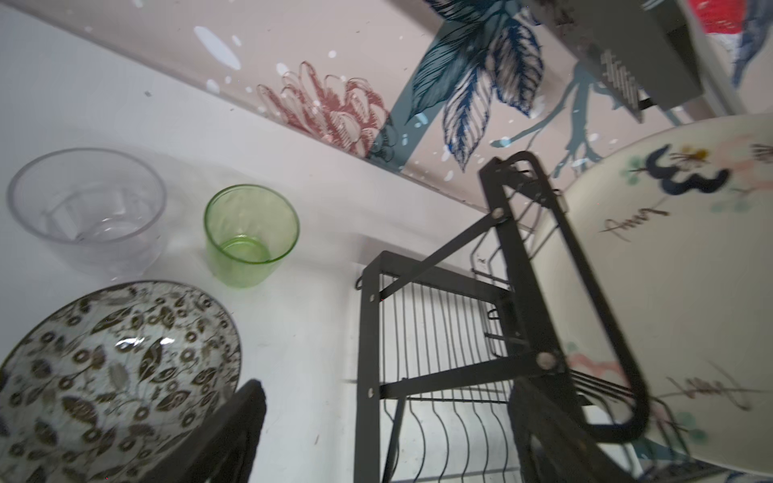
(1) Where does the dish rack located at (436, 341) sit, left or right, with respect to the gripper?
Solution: Right
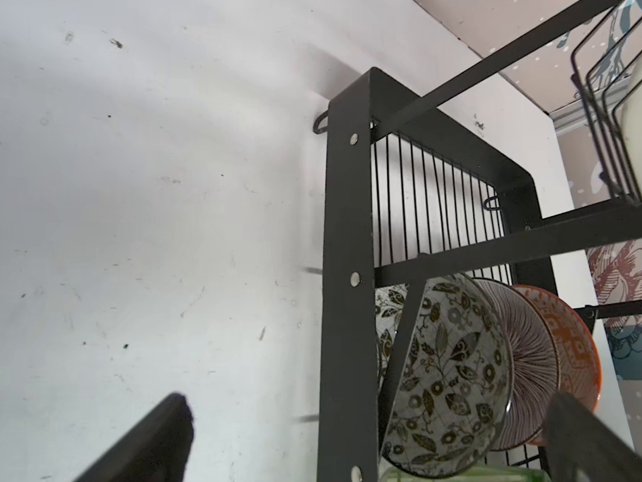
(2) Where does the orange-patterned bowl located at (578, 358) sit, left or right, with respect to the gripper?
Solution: Right
